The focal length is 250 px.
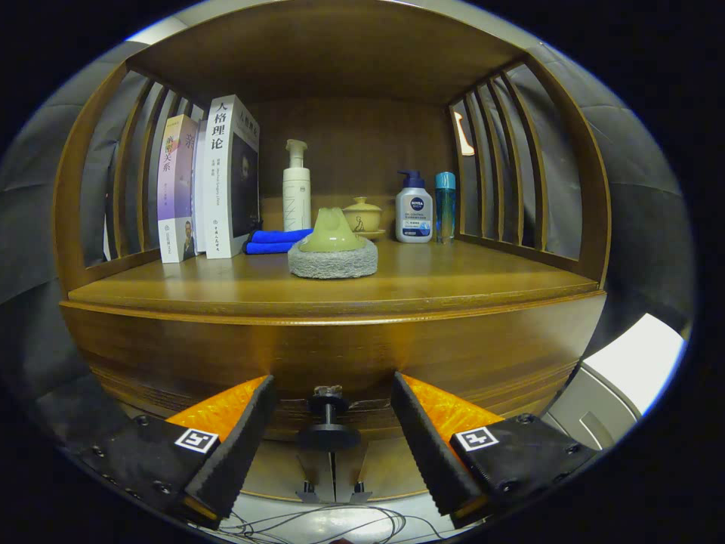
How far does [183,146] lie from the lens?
21.9 cm

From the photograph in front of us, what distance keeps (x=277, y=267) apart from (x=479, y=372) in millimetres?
197

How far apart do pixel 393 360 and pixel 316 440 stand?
0.226 ft

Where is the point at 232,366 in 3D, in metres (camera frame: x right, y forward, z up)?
(-0.078, 0.125, -0.065)

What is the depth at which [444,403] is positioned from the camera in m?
0.100

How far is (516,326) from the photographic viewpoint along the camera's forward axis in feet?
0.474

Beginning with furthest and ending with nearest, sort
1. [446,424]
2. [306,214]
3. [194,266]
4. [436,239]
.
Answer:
[436,239], [306,214], [194,266], [446,424]

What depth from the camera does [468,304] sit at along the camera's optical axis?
14.4 centimetres

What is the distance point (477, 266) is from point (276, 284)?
0.617 feet

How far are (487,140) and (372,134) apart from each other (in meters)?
0.225

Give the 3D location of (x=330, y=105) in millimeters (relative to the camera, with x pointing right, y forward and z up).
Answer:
(-53, 397, 398)

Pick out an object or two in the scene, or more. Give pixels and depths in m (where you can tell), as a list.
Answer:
- countertop (331, 291): 0.154 m
- white box (629, 363)
- lidded cup (362, 214): 0.371 m
- folded blue cloth (274, 238): 0.298 m
- white pump bottle (296, 189): 0.339 m

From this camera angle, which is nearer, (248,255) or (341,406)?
(341,406)

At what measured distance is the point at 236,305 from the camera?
12.7 centimetres

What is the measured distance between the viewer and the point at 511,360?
15.0 centimetres

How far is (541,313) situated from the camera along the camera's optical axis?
0.147 m

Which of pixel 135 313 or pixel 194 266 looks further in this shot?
pixel 194 266

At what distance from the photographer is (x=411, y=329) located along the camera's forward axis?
13.4 centimetres
